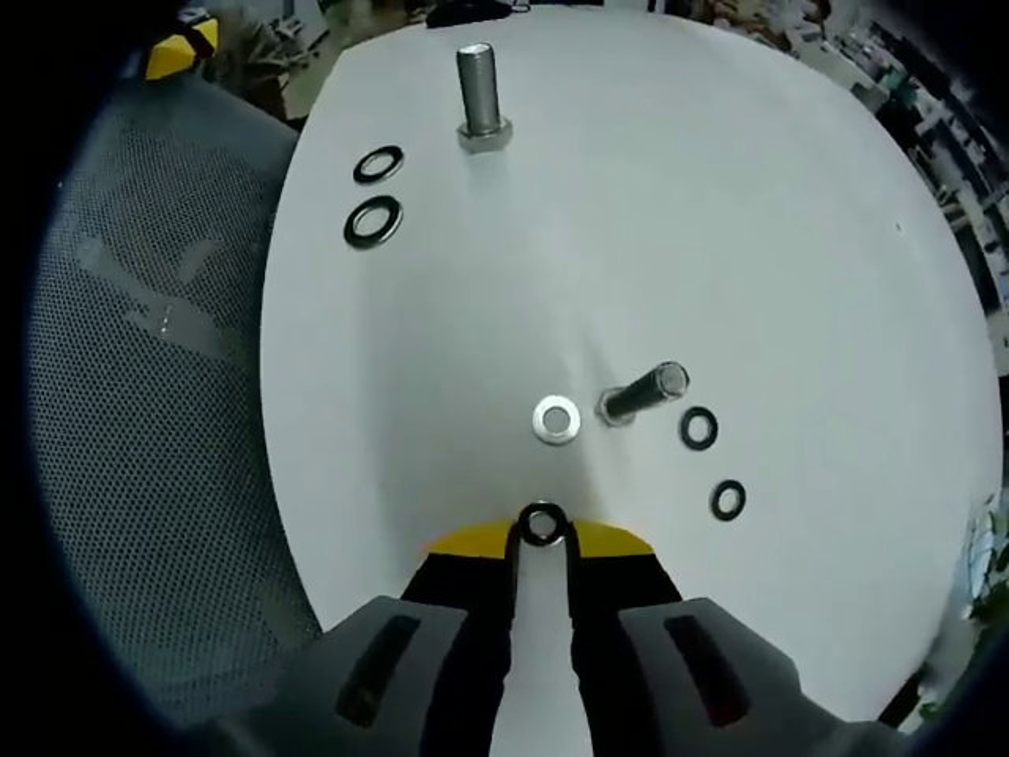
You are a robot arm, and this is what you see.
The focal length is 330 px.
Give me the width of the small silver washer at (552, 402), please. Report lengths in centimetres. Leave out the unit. 1.9
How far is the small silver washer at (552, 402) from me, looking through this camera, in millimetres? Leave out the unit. 136
